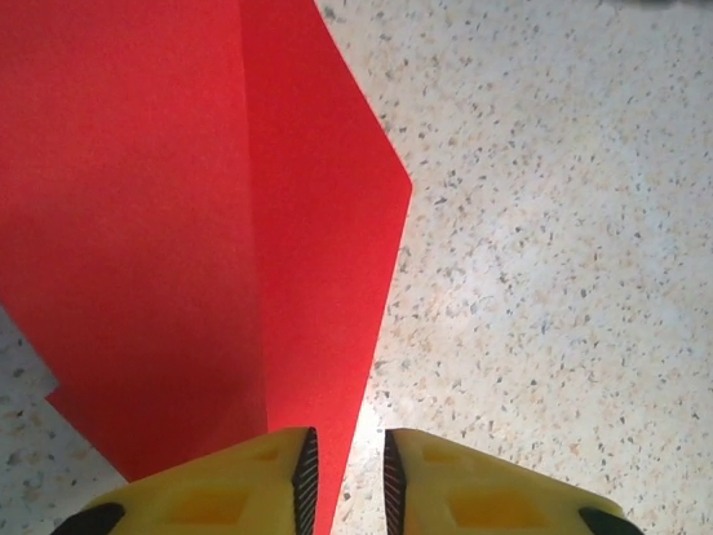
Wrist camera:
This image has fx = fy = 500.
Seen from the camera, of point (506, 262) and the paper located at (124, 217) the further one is point (506, 262).
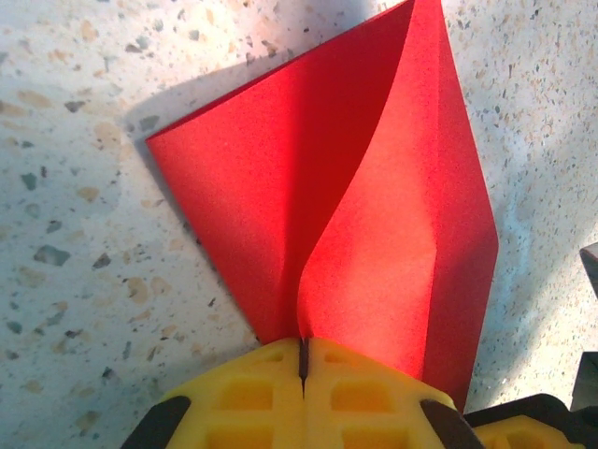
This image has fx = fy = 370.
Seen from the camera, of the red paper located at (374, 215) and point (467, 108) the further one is point (467, 108).
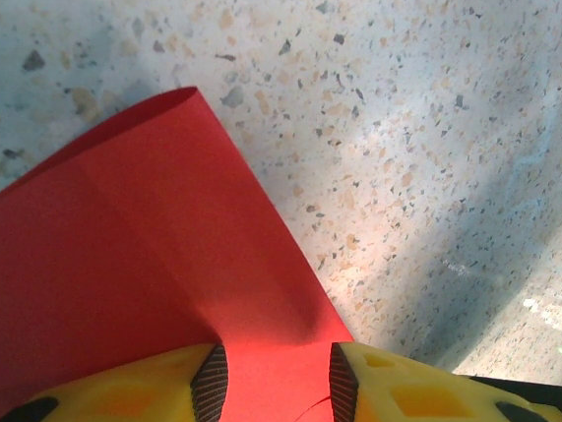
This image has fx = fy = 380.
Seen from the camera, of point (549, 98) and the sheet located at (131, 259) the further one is point (549, 98).
